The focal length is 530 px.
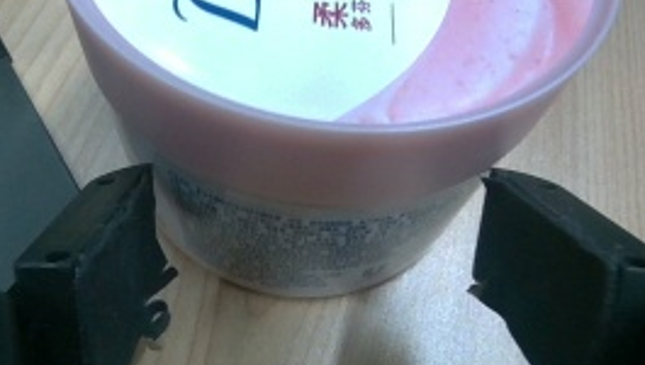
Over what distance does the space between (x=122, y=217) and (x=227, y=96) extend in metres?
0.02

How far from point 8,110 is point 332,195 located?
11.0 centimetres

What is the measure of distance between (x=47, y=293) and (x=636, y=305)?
0.242ft

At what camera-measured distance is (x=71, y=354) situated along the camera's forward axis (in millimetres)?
64

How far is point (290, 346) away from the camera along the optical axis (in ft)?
0.40

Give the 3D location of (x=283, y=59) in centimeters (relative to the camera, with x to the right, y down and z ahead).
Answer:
(-0.6, -1.7, 7.4)

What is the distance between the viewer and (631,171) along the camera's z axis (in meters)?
0.16

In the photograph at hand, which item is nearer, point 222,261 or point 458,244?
point 222,261

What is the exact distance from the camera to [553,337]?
0.08 meters

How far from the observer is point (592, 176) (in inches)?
6.17

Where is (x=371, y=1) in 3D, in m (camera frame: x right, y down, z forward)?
(0.007, -0.027, 0.081)

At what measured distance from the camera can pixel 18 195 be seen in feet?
0.42

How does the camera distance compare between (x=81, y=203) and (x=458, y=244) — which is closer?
(x=81, y=203)

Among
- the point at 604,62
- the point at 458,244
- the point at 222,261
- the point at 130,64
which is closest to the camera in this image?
the point at 130,64

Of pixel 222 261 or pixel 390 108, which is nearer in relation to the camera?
pixel 390 108

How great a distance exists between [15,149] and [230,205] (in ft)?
0.27

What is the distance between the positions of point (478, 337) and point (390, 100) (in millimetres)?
78

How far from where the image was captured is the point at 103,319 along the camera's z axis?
2.69 inches

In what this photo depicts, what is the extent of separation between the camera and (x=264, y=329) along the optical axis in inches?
4.80

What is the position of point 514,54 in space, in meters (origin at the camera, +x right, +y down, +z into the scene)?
(0.027, -0.018, 0.079)

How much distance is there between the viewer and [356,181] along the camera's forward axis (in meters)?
0.08

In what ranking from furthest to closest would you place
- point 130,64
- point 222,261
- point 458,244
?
1. point 458,244
2. point 222,261
3. point 130,64

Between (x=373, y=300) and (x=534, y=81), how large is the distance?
2.74 inches
